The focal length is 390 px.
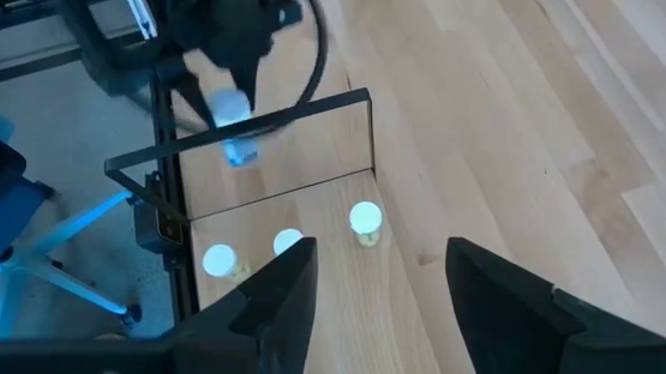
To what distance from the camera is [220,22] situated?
281mm

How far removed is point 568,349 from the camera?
0.057 meters

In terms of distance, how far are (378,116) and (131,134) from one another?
51.30 inches

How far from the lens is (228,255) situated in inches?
12.72

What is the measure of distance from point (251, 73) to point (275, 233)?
15.5 centimetres

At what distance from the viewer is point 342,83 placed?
0.508 meters

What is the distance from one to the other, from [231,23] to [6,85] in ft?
6.376

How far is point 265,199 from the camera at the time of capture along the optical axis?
406 millimetres

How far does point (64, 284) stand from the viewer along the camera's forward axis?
3.617 feet

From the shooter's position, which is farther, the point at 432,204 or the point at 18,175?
the point at 18,175

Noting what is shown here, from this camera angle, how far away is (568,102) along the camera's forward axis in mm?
456

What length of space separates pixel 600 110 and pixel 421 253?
0.282m

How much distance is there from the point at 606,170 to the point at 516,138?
0.103 meters

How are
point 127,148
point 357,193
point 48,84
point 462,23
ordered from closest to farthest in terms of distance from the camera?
point 357,193 < point 462,23 < point 127,148 < point 48,84

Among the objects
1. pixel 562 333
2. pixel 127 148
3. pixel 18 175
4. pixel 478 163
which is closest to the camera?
pixel 562 333

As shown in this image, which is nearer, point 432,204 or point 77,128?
point 432,204

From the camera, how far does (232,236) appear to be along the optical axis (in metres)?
0.394

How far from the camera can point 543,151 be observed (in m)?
0.436

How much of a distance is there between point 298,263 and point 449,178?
38.1cm

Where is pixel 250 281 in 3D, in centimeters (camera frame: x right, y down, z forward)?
(-1.6, 1.9, 7.8)

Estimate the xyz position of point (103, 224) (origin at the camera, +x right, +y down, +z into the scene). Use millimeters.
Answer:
(-778, 129, 1343)

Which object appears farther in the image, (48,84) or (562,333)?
(48,84)

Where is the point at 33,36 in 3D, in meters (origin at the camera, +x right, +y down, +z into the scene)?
(-1.347, -0.677, 1.786)
